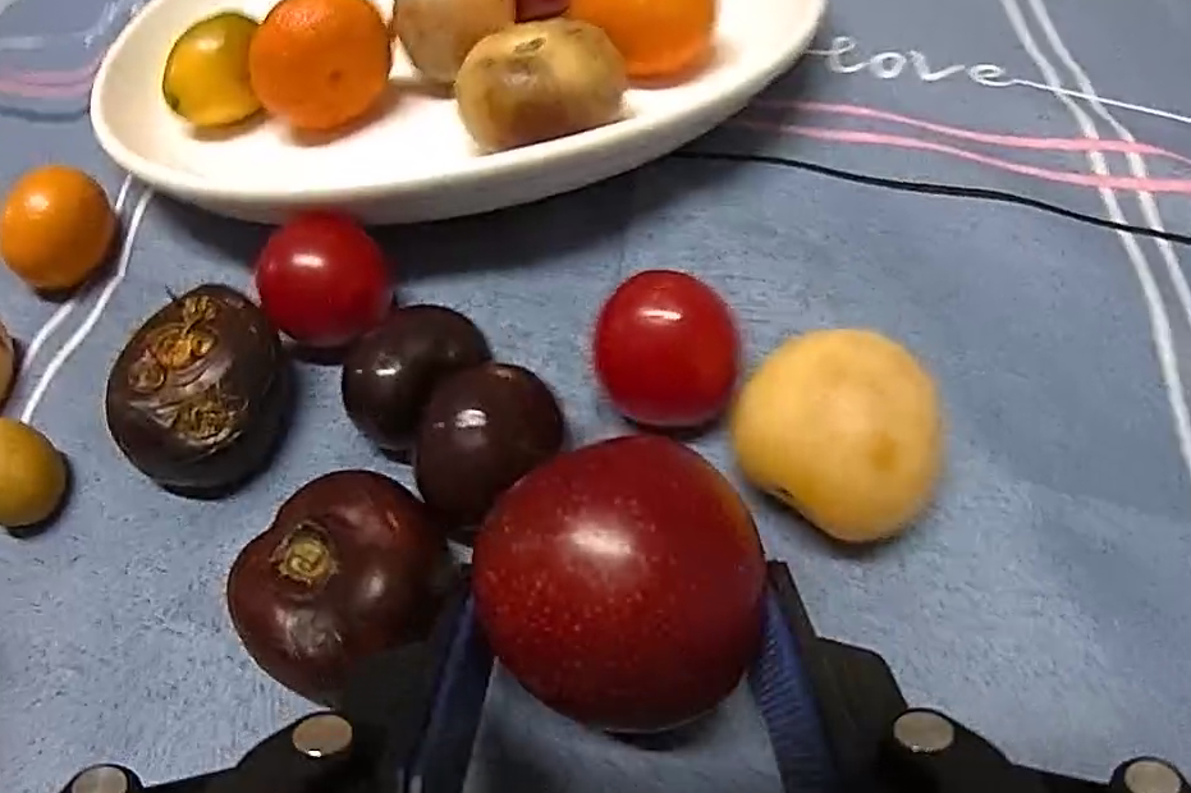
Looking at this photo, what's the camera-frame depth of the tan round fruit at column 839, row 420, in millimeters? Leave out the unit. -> 127
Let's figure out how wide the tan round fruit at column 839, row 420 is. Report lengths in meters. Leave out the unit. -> 0.037
